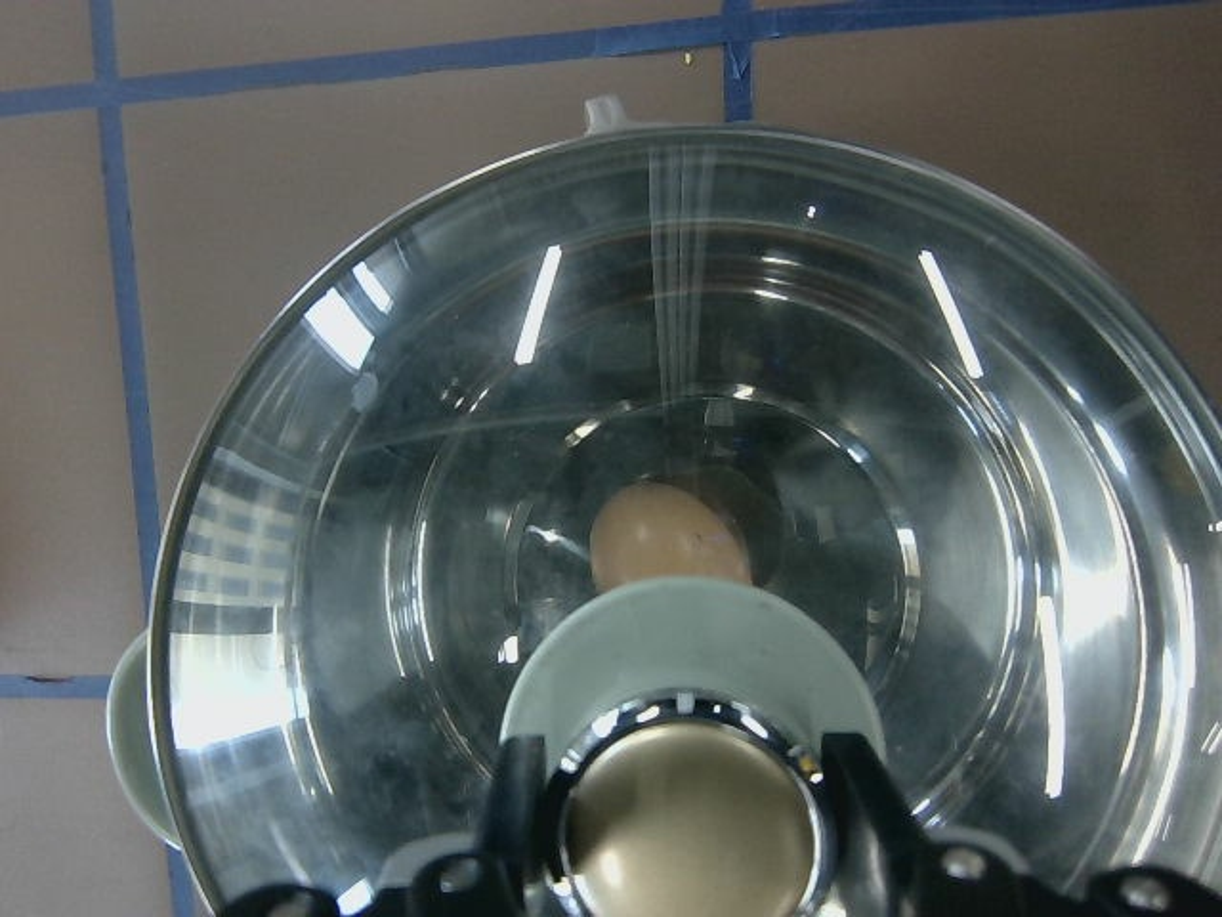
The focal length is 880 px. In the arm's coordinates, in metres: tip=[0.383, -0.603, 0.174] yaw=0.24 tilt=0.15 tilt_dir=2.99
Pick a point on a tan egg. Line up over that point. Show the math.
Tan egg: at (652, 530)
Going straight down, the gripper lands at: (682, 784)
Offset right in the picture ≈ -0.014 m
Offset up in the picture ≈ 0.035 m
Picture right, in the arm's axes = (cos(yaw), sin(yaw)) = (cos(0.24), sin(0.24)) = (0.971, 0.238)
Picture up, in the arm's axes = (-sin(yaw), cos(yaw)) = (-0.238, 0.971)
Move = offset right · picture right + offset up · picture up = -0.014 · (0.971, 0.238) + 0.035 · (-0.238, 0.971) = (-0.022, 0.031) m
Goal = tip + move = (0.383, -0.603) + (-0.022, 0.031) = (0.361, -0.572) m
Distance to move = √((-0.022)² + 0.031²) = 0.038 m
Lined up before the move (within 0.02 m)? 0.038 ≥ 0.02, so no
